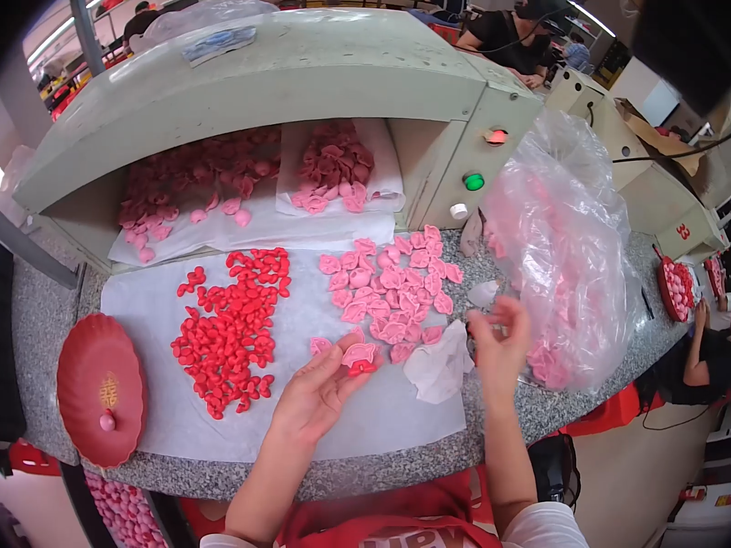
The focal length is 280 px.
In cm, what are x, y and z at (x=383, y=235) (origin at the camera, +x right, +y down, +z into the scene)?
(2.7, -6.0, 43.5)

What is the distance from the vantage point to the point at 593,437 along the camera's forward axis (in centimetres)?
60.2

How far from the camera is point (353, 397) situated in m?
0.347

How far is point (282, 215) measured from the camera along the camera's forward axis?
0.423 m

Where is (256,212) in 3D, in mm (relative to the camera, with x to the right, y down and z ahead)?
(-175, -101, 423)

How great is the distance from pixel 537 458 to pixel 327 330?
23.58 inches

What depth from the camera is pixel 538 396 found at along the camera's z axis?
0.367m

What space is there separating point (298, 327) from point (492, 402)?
0.885 ft

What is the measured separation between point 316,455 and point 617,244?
530 millimetres

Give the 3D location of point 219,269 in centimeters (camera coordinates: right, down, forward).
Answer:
(-22.6, -1.1, 39.3)

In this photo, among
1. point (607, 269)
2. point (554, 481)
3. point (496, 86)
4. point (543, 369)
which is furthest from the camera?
point (554, 481)

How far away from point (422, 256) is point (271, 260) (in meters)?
0.232

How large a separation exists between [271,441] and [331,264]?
25.7 cm

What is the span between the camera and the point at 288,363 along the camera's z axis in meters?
0.354

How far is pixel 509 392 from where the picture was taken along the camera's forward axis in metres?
0.270

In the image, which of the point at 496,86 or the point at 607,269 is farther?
the point at 607,269

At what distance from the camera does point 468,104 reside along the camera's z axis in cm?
23.6

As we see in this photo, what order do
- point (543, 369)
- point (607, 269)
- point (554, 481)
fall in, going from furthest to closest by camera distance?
point (554, 481) → point (543, 369) → point (607, 269)

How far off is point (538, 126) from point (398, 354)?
1.603 ft

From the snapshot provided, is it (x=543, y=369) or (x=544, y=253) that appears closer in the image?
(x=544, y=253)

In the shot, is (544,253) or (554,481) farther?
(554,481)

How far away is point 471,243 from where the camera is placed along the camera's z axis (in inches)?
17.14

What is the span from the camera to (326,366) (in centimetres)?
27.5
